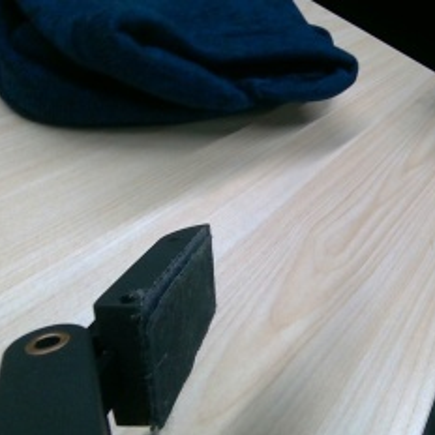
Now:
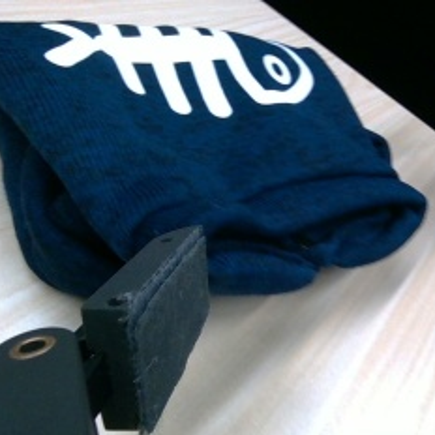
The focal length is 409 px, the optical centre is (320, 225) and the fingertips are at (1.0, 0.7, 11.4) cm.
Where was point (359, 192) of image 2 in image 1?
[285, 41]
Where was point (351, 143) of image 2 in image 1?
[283, 16]
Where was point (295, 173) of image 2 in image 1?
[228, 29]
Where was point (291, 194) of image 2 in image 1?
[222, 37]
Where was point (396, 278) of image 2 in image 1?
[340, 139]
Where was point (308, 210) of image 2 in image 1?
[235, 47]
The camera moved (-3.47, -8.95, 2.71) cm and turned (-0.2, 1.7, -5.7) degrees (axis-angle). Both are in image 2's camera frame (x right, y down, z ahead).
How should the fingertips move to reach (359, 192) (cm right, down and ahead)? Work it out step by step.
In image 1: (285, 41)
Lens distortion: small
With the camera's turn undone = (285, 41) rotated by (0.2, -1.7, 5.7) degrees = (291, 36)
Disparity in y = 36 - 192 = -156 px
Pixels from centre = 36 - 225 = -189 px
Depth = (focal length * move down - pixels from centre * move ahead) / disparity = (409 * (-8.95) - (-189) * 2.71) / (-156) = (-3660.55 - (-512.19)) / (-156) = -3148.36 / (-156) = 20.2 cm
Right of the camera = (x - centre x) * depth / focal length = (359 - 320) * 20.2 / 409 = 1.9 cm
Down from the camera = (y - centre y) * depth / focal length = (192 - 225) * 20.2 / 409 = -1.6 cm
Offset = (right, down, depth) - fingertips = (1.9, -1.6, 20.2) - (1.0, 0.7, 11.4) = (0.9, -2.3, 8.8) cm
Is that point where the fingertips would close? no
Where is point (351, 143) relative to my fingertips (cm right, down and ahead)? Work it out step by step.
In image 1: (283, 16)
Lens distortion: small
With the camera's turn undone = (283, 16) rotated by (0.2, -1.7, 5.7) degrees = (292, 10)
Disparity in y = 10 - 143 = -133 px
Pixels from centre = 10 - 225 = -215 px
Depth = (focal length * move down - pixels from centre * move ahead) / disparity = (409 * (-8.95) - (-215) * 2.71) / (-133) = (-3660.55 - (-582.65)) / (-133) = -3077.9 / (-133) = 23.1 cm
Right of the camera = (x - centre x) * depth / focal length = (351 - 320) * 23.1 / 409 = 1.8 cm
Down from the camera = (y - centre y) * depth / focal length = (143 - 225) * 23.1 / 409 = -4.6 cm
Offset = (right, down, depth) - fingertips = (1.8, -4.6, 23.1) - (1.0, 0.7, 11.4) = (0.8, -5.3, 11.7) cm
Is that point where the fingertips would close? no
